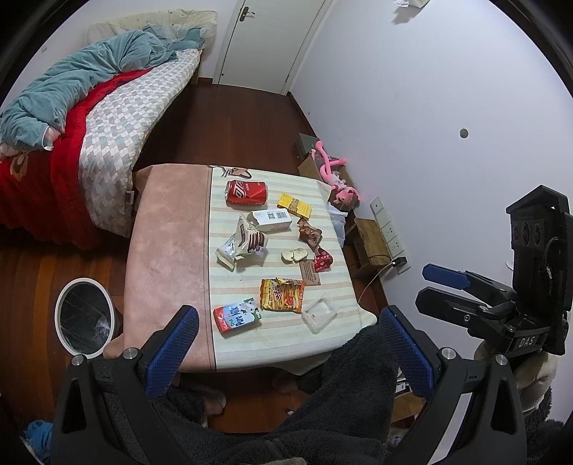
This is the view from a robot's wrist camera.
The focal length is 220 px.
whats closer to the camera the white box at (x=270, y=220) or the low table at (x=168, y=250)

The low table

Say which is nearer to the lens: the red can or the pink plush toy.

The red can

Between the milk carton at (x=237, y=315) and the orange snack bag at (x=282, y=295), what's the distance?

Around 0.114 m

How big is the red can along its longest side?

Around 0.112 m

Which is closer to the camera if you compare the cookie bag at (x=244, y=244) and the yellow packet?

The cookie bag

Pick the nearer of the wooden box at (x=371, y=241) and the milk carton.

The milk carton

